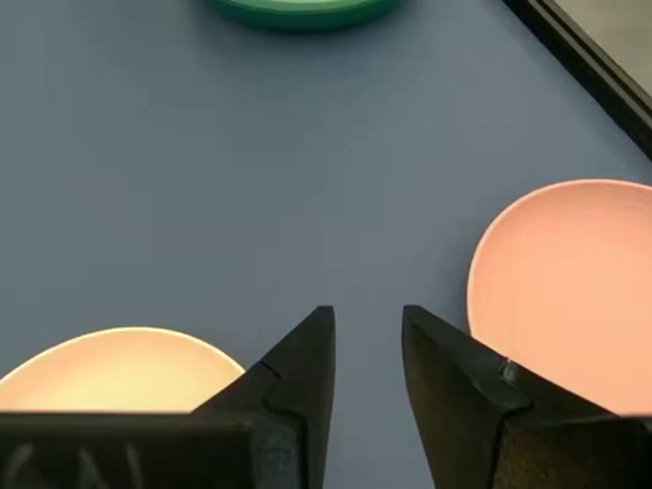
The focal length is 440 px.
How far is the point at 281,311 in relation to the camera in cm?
26.7

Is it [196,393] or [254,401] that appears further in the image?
[196,393]

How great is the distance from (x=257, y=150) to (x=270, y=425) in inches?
11.95

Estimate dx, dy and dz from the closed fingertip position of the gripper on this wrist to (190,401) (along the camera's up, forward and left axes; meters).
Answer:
(-0.066, 0.127, 0.083)

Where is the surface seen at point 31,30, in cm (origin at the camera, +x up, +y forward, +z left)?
(19.2, 39.0, 26.4)

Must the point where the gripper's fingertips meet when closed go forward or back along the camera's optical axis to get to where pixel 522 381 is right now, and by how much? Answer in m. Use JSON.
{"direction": "back", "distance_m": 0.042}

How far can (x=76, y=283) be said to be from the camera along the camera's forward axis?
0.275 meters

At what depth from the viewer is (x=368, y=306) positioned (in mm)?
269

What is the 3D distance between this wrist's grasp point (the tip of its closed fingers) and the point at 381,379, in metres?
0.152

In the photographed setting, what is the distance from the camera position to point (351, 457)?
22.9 cm

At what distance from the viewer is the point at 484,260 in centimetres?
26.2

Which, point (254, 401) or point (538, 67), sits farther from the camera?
point (538, 67)

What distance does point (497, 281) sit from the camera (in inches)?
10.51

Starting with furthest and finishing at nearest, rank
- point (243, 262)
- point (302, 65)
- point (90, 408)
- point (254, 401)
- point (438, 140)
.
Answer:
point (302, 65) → point (438, 140) → point (243, 262) → point (90, 408) → point (254, 401)

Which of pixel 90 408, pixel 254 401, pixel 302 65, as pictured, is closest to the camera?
pixel 254 401

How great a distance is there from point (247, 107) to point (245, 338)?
0.610ft

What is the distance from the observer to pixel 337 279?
278mm

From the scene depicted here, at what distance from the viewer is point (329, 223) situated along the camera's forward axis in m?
0.298

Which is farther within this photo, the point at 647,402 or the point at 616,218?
the point at 616,218

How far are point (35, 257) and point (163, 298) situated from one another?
93 millimetres

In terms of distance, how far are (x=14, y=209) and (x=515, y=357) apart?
0.339 metres

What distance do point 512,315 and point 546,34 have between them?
268 millimetres

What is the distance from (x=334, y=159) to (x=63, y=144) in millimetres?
205

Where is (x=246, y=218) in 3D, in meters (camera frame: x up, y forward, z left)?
(0.018, 0.299, 0.054)

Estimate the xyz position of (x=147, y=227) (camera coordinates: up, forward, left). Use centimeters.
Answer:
(1.1, 29.5, 12.0)

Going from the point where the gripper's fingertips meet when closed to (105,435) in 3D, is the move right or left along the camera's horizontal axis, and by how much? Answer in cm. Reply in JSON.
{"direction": "left", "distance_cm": 2.8}

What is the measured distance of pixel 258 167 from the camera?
319 mm
